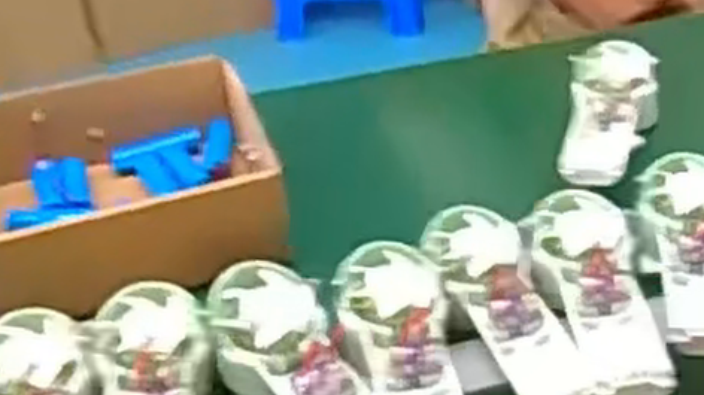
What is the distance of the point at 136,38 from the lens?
269.6 cm

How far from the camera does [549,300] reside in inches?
26.43

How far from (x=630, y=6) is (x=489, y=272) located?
49.3cm

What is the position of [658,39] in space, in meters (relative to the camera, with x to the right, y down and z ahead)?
(0.272, -0.141, 1.025)

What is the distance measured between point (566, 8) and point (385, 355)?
23.83 inches

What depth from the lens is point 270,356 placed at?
658 mm

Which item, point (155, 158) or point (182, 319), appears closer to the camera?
point (182, 319)

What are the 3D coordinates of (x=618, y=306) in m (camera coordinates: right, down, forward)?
(0.151, 0.062, 0.657)

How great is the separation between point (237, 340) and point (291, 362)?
36mm

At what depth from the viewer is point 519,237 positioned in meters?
0.711

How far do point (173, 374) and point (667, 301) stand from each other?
278mm

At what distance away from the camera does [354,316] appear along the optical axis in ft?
2.208

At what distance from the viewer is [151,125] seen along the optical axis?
3.094 ft

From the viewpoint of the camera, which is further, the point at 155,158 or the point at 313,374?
the point at 155,158

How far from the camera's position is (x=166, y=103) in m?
0.940

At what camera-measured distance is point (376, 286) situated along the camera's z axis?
26.63 inches

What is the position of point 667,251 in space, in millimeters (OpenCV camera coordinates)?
(192, 33, 699)

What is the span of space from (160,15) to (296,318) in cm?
210.3

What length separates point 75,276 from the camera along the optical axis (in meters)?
0.748

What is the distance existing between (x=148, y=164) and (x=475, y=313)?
33.2cm
